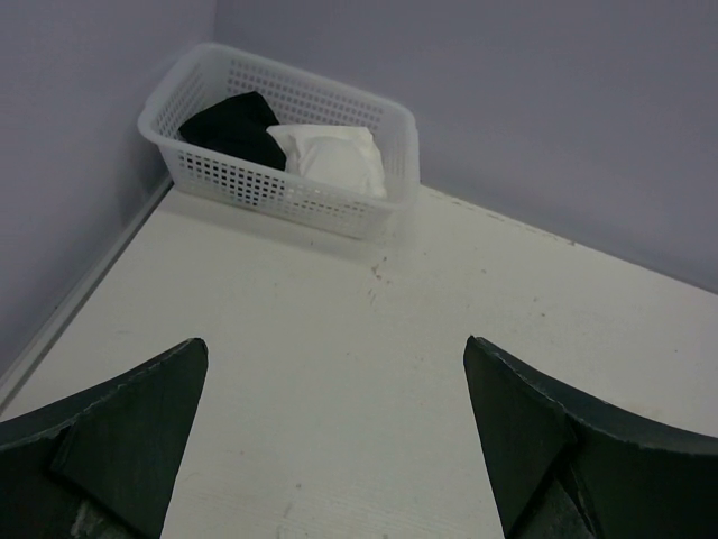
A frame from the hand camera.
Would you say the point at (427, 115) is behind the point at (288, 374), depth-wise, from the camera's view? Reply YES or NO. YES
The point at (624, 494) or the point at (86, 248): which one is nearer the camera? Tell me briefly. The point at (624, 494), by the look of it.
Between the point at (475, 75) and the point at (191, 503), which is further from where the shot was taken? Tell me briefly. The point at (475, 75), by depth.
